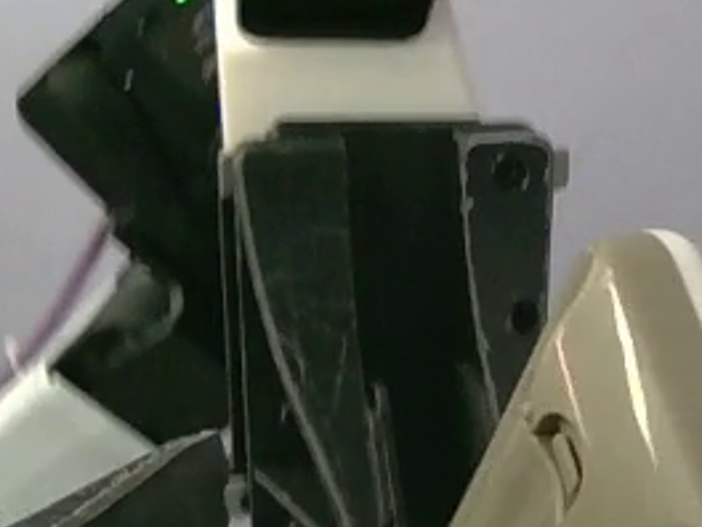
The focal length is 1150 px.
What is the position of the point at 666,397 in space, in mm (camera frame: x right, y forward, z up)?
(35, 123, -15)

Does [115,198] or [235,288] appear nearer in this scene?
[235,288]

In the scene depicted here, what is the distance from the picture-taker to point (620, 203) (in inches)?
29.65

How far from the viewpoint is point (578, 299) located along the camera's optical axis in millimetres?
139

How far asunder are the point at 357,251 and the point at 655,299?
0.440ft

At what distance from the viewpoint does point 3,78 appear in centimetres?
73.6

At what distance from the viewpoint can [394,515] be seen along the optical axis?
0.22m

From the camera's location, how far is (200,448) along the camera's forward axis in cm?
14.6

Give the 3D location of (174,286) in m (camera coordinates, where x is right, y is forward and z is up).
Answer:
(-0.052, 0.368, -0.008)

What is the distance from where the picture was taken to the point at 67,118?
13.30 inches

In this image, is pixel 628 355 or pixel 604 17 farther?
pixel 604 17

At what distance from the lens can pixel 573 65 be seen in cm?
71.7

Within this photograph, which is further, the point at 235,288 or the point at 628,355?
the point at 235,288

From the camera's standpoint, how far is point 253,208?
0.24 m

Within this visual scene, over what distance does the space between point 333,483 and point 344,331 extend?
3.1cm

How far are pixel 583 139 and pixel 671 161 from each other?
0.199 feet

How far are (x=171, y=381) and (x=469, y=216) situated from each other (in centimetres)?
16.1

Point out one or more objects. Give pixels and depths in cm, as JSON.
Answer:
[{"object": "remote", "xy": [610, 509], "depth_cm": 12.7}]
